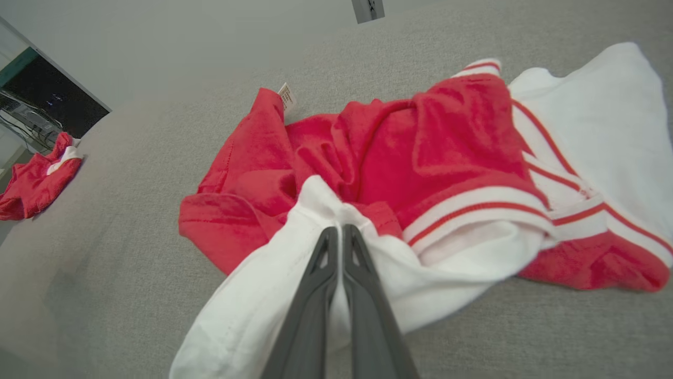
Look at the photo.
> Please give distance of the point at (x=287, y=26) from the point at (x=173, y=278). (in millimetres) Format: JSON
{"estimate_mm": 652}
> depth check: the point at (x=287, y=26) vs the point at (x=180, y=185), which is farther
Format: JSON
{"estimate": "point at (x=287, y=26)"}
> The point at (x=173, y=278) is how far from the camera in millimetres? Format: JSON
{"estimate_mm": 236}
> Which has the lower depth value, the point at (x=98, y=79) or the point at (x=68, y=330)? Format: JSON
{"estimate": "point at (x=68, y=330)"}
> Estimate how far from the lens the point at (x=176, y=286) is. (in millimetres) Format: JSON
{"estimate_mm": 229}
> need distance the point at (x=90, y=292) to the point at (x=180, y=185)
(in millimetres) Format: JSON
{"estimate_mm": 150}
